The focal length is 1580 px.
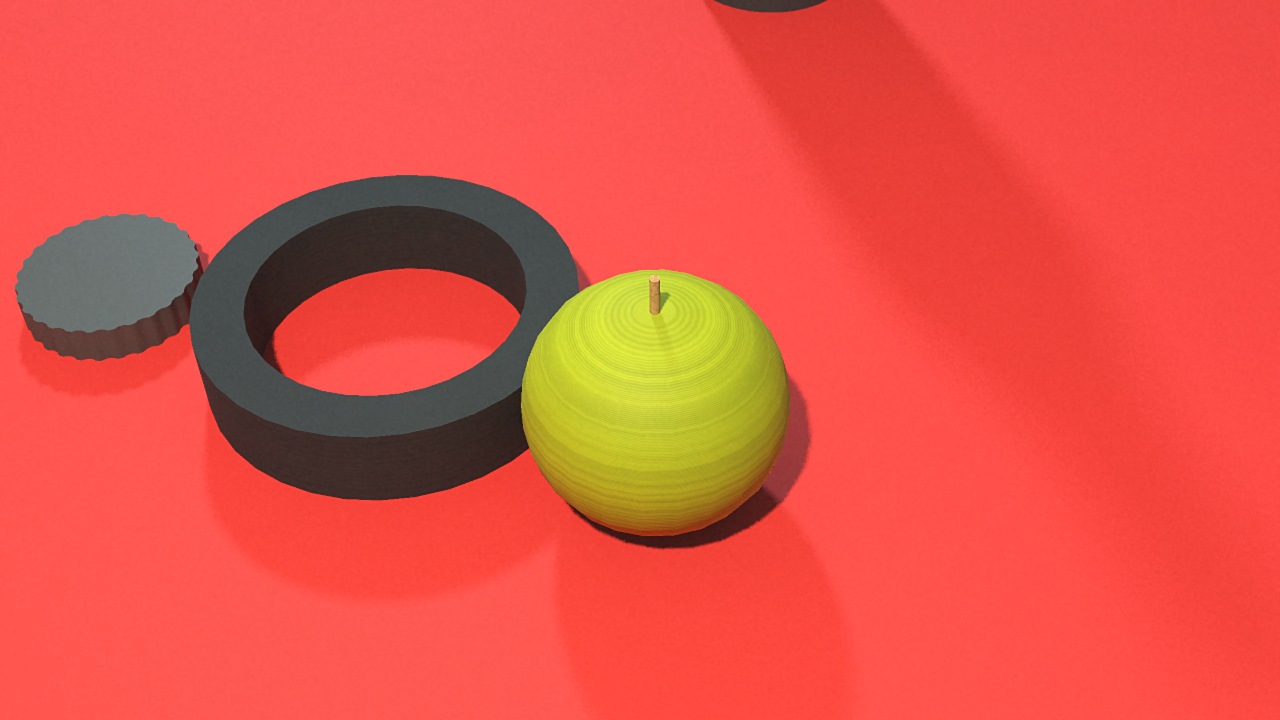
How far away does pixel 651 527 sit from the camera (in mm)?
373

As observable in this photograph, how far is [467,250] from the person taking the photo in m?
0.46

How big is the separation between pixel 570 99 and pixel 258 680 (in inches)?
9.41

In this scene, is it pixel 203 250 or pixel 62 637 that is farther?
pixel 203 250

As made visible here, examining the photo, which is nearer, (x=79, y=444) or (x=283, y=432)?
(x=283, y=432)

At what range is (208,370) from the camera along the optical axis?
40.7 cm

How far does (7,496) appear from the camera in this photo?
40.9 cm

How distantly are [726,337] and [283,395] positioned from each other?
116mm

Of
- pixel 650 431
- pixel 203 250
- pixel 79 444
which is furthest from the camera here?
pixel 203 250

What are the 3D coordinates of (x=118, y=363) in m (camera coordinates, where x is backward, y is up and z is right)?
(-0.444, -0.001, -0.146)

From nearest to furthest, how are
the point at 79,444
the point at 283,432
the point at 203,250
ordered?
the point at 283,432
the point at 79,444
the point at 203,250

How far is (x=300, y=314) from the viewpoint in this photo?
457 millimetres

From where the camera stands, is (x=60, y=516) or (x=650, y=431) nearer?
(x=650, y=431)

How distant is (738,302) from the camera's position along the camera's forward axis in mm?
380

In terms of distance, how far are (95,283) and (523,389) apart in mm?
147

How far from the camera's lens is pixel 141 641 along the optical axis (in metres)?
0.38

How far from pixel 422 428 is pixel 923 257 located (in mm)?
167

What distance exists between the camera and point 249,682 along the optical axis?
1.206 ft

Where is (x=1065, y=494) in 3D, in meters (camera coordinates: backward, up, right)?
(-0.405, -0.034, 0.109)

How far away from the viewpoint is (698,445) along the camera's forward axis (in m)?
0.36

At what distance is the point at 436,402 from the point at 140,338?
10.1cm

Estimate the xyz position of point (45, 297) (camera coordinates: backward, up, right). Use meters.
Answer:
(-0.447, 0.018, -0.168)

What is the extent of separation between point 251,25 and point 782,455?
0.27 metres
